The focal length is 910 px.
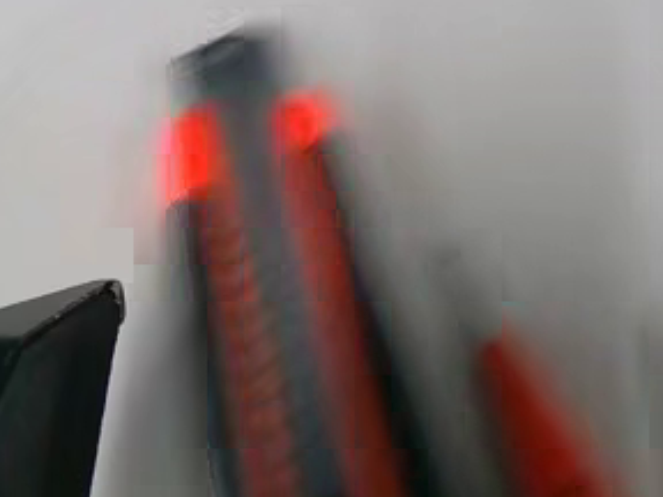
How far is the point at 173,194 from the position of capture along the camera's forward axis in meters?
0.14

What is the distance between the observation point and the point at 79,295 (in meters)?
0.10

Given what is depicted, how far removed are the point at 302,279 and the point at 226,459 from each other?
24 millimetres

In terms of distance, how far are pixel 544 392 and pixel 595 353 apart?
10mm

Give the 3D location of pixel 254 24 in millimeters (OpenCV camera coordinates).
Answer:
(-14, -40, 164)

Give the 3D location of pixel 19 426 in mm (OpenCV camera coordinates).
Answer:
(-25, 15, 74)

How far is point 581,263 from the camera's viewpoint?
0.449ft

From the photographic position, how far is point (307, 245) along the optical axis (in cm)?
11.8

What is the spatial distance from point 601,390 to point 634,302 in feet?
0.05

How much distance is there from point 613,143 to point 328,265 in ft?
0.20

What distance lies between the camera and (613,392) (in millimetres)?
124

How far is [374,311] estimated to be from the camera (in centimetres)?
12.1

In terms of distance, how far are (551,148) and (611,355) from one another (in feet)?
0.13

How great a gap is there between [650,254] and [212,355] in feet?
0.22

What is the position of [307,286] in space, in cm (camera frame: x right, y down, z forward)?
(-0.3, 0.5, 11.4)

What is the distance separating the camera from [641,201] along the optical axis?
144 mm

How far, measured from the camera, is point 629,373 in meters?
0.12

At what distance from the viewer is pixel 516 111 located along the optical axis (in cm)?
15.4
